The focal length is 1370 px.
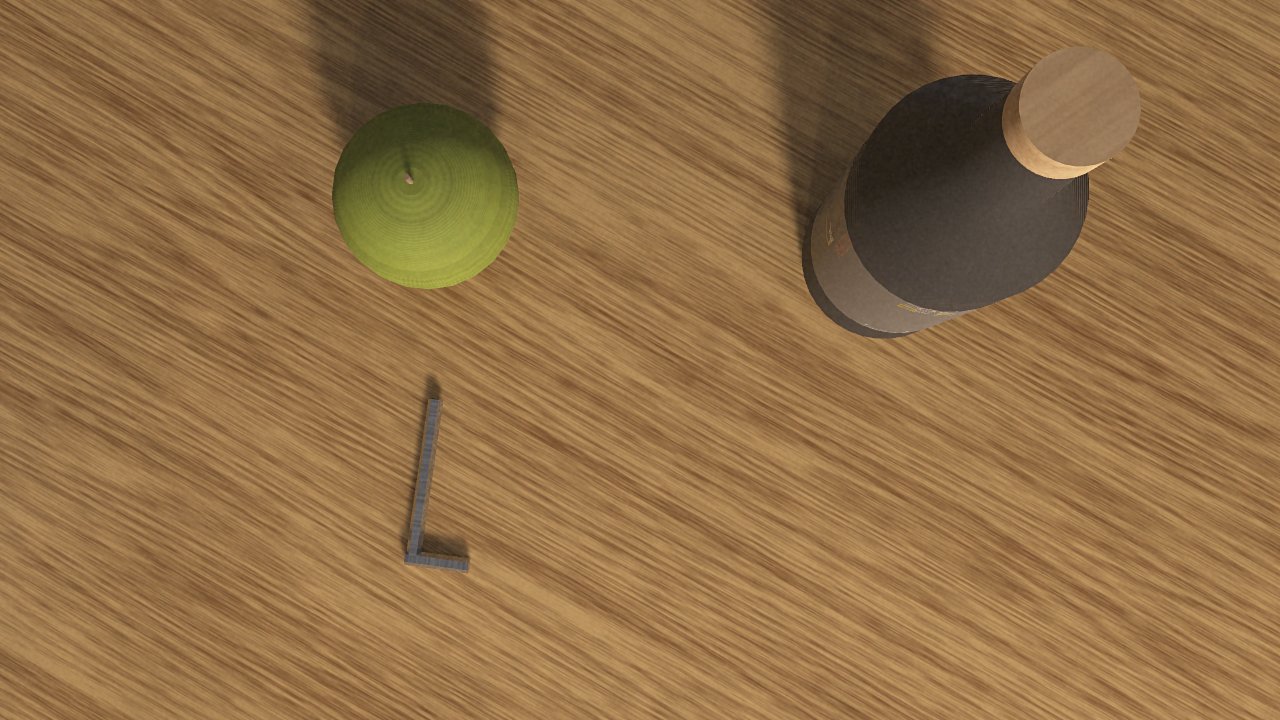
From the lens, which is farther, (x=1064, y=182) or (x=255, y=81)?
(x=255, y=81)

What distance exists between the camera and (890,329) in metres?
0.58

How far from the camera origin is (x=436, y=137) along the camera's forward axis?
0.57m

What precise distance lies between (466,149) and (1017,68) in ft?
0.86

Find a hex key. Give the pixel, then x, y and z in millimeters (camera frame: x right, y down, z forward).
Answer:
(423, 497), at (-100, 63, 632)

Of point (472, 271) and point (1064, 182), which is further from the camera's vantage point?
point (472, 271)

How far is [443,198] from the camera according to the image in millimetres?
570

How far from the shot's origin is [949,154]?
1.338 ft

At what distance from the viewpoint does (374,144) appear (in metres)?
0.58

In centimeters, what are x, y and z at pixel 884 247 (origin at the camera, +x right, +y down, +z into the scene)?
(8.0, -3.7, 45.0)

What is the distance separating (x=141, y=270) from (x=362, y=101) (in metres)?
0.13

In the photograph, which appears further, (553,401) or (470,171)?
(553,401)

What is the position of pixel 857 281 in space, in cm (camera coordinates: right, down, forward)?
(8.2, -3.0, 51.8)

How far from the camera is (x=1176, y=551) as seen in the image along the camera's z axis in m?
0.63

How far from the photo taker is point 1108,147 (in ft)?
1.11

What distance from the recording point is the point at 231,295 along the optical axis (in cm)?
64.4

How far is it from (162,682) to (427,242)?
0.25m

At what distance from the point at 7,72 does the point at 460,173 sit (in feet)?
0.80
